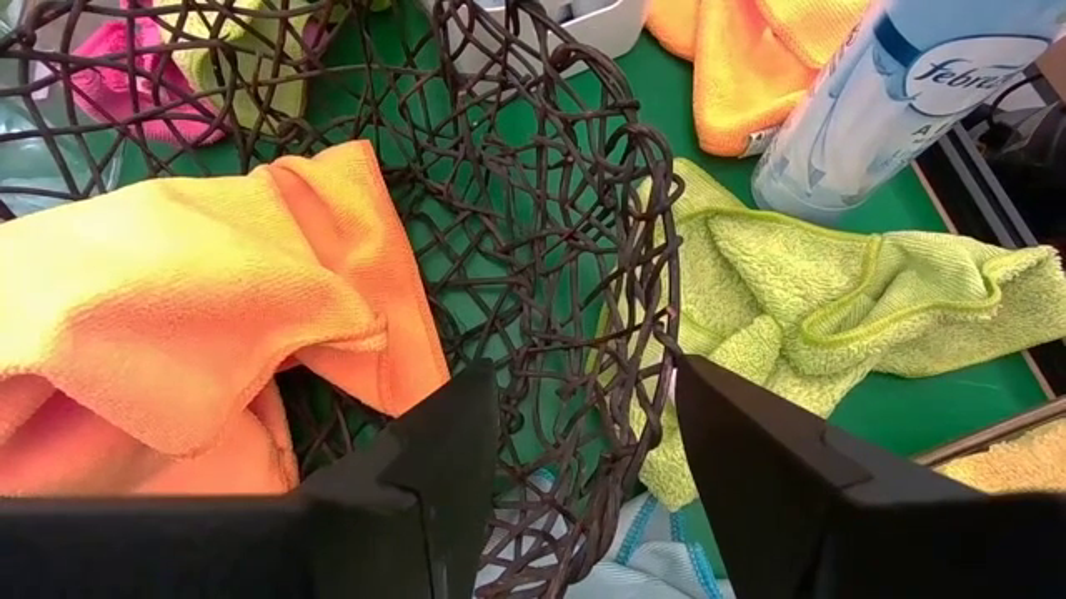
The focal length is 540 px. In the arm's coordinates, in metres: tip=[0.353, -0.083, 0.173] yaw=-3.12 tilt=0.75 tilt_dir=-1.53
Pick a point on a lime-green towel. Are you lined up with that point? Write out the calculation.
Lime-green towel: at (820, 305)
Where the gripper would land if lowered vertically: (559, 465)
Gap right in the picture ≈ 0.133 m
Gap up in the picture ≈ 0.078 m
Picture right, in the arm's axes = (cos(yaw), sin(yaw)) = (cos(-3.12), sin(-3.12)) = (-1.000, -0.022)
Picture up, in the arm's axes = (-sin(yaw), cos(yaw)) = (0.022, -1.000)
Move = gap right × picture right + gap up × picture up = 0.133 × (-1.000, -0.022) + 0.078 × (0.022, -1.000) = (-0.131, -0.081) m
Goal = tip + move = (0.353, -0.083) + (-0.131, -0.081) = (0.222, -0.164) m
Distance to move = √((-0.131)² + (-0.081)²) = 0.154 m
Lined up (within 0.02 m)? 0.154 ≥ 0.02, so no
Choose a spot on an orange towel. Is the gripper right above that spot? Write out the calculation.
Orange towel: at (187, 282)
Where the gripper would land if lowered vertically: (559, 465)
Gap right in the picture ≈ -0.126 m
Gap up in the picture ≈ 0.048 m
Picture right, in the arm's axes = (cos(yaw), sin(yaw)) = (cos(-3.12), sin(-3.12)) = (-1.000, -0.022)
Picture up, in the arm's axes = (-sin(yaw), cos(yaw)) = (0.022, -1.000)
Move = gap right × picture right + gap up × picture up = -0.126 × (-1.000, -0.022) + 0.048 × (0.022, -1.000) = (0.127, -0.045) m
Goal = tip + move = (0.353, -0.083) + (0.127, -0.045) = (0.480, -0.128) m
Distance to move = √(0.127² + (-0.045)²) = 0.135 m
Lined up (within 0.02 m)? 0.135 ≥ 0.02, so no
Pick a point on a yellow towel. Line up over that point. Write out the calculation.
Yellow towel: at (1020, 466)
Where the gripper would land if lowered vertically: (559, 465)
Gap right in the picture ≈ 0.215 m
Gap up in the picture ≈ 0.000 m
Picture right, in the arm's axes = (cos(yaw), sin(yaw)) = (cos(-3.12), sin(-3.12)) = (-1.000, -0.022)
Picture up, in the arm's axes = (-sin(yaw), cos(yaw)) = (0.022, -1.000)
Move = gap right × picture right + gap up × picture up = 0.215 × (-1.000, -0.022) + 0.000 × (0.022, -1.000) = (-0.215, -0.005) m
Goal = tip + move = (0.353, -0.083) + (-0.215, -0.005) = (0.138, -0.088) m
Distance to move = √((-0.215)² + (-0.005)²) = 0.215 m
Lined up to begin with (within 0.02 m)? 0.215 ≥ 0.02, so no
